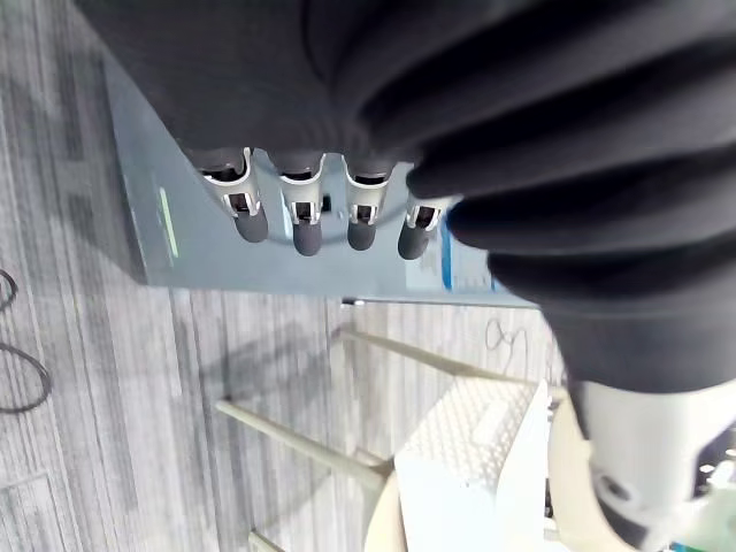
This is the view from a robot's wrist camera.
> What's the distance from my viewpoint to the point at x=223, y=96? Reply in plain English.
The picture puts the point at x=223, y=96 at a depth of 7.2 centimetres.
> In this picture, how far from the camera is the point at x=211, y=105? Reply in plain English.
From the lens, the point at x=211, y=105 is about 7.5 centimetres away.
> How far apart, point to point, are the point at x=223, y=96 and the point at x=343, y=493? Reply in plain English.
Measured in 3D, the distance from the point at x=223, y=96 to the point at x=343, y=493 is 127.1 centimetres.
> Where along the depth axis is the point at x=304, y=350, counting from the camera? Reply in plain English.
The camera sees the point at x=304, y=350 at a depth of 93.5 centimetres.
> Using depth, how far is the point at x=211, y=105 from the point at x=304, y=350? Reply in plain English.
The point at x=211, y=105 and the point at x=304, y=350 are 90.0 centimetres apart.
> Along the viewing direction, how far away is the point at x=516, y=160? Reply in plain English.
The camera is separated from the point at x=516, y=160 by 5.6 centimetres.
